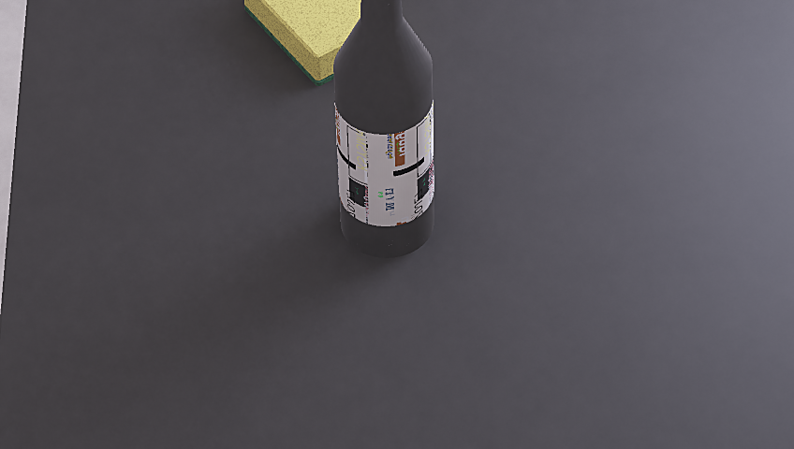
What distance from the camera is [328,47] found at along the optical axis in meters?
2.529

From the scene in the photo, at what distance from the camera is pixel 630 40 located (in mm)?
2580

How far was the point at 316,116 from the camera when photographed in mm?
2531

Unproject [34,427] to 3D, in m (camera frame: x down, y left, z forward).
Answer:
(0.157, 0.279, 2.330)

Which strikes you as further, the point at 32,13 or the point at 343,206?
the point at 32,13

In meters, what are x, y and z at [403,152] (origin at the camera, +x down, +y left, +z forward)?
(-0.055, -0.005, 2.337)

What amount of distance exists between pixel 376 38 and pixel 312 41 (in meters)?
0.274

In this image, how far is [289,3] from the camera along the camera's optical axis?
256.2 cm

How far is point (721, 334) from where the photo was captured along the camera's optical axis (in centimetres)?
237.7

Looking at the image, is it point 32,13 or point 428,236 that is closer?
point 428,236

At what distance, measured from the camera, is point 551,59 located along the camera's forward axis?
2.568 meters

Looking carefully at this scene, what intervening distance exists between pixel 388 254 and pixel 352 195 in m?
0.068

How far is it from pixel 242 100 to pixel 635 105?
33.0cm

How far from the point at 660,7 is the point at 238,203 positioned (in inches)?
16.42

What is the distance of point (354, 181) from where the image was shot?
237.3 centimetres

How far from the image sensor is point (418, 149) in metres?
2.345

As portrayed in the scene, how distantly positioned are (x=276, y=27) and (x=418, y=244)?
255mm

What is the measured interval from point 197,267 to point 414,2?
34.0cm

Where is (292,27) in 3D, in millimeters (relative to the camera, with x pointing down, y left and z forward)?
(-166, 88, 2544)

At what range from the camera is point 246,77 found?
100.80 inches
